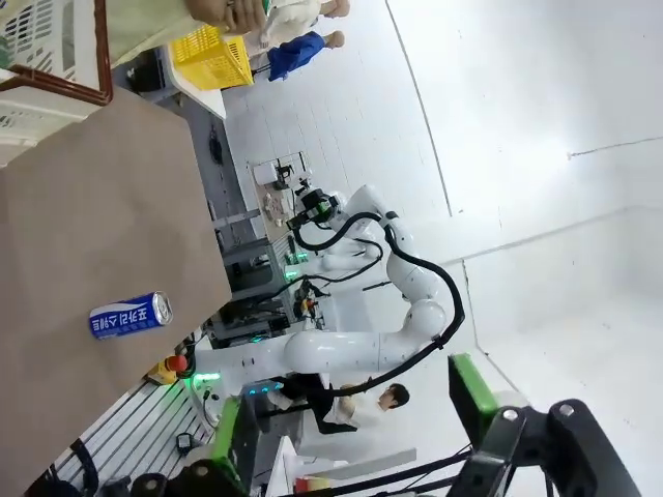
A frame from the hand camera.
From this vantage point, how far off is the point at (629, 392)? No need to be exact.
Somewhere near 253 cm.
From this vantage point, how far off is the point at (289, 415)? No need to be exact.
Somewhere near 390 cm.
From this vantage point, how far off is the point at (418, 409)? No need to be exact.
Somewhere near 375 cm.
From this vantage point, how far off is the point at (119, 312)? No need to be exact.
Somewhere near 48 cm.
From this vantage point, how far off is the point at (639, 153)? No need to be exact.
Somewhere near 348 cm.
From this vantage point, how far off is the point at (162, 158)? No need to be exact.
Somewhere near 87 cm.
